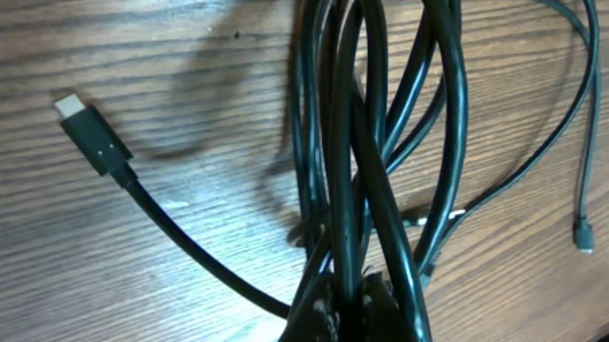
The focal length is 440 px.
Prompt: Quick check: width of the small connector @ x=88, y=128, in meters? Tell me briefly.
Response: In reality, the small connector @ x=88, y=128 is 0.013 m wide.

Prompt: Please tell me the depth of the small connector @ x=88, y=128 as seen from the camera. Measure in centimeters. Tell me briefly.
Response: The small connector @ x=88, y=128 is at a depth of 15.4 cm.

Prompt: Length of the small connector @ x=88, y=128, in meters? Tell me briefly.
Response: The maximum extent of the small connector @ x=88, y=128 is roughly 0.038 m.

